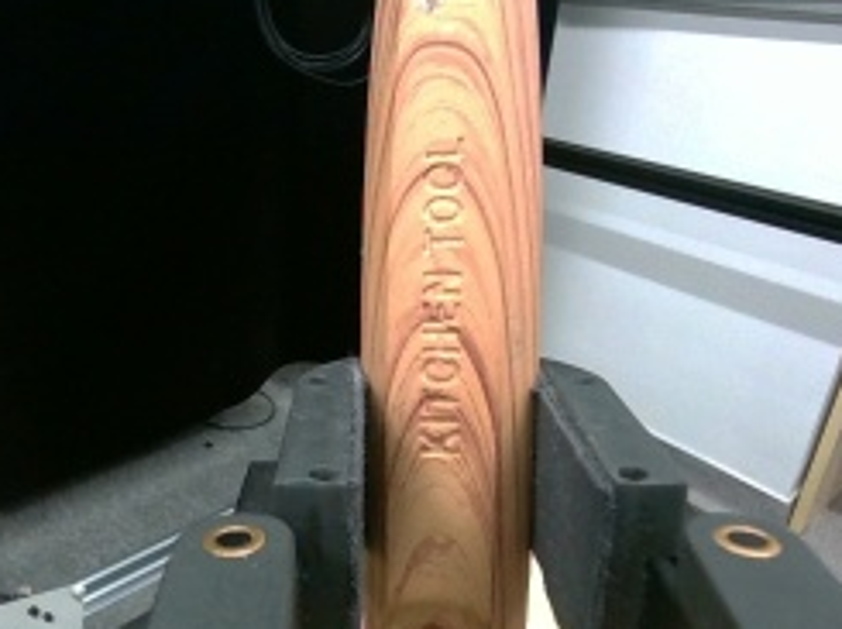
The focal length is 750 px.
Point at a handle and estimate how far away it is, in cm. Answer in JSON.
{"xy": [455, 142], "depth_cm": 9.2}
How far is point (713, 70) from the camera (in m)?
1.276
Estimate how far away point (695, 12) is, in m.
1.267
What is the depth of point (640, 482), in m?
0.074
